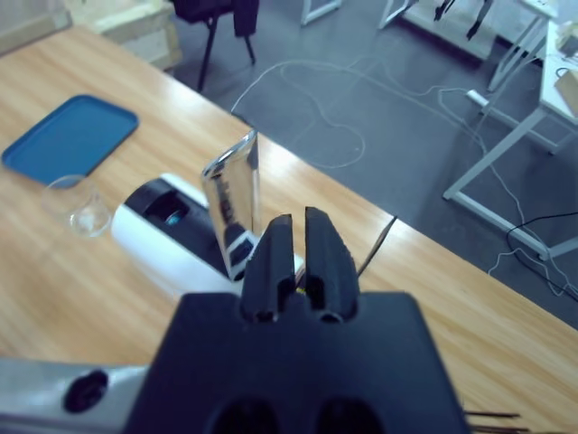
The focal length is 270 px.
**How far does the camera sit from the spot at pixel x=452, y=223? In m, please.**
About 1.690 m

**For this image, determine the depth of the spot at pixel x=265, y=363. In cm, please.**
About 4.7 cm

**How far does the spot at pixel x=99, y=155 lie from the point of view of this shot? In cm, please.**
About 54.9 cm

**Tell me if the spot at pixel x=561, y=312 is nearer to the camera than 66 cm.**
No

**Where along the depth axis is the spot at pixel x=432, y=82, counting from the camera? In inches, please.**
About 99.5 in

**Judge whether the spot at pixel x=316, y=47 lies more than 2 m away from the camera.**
Yes

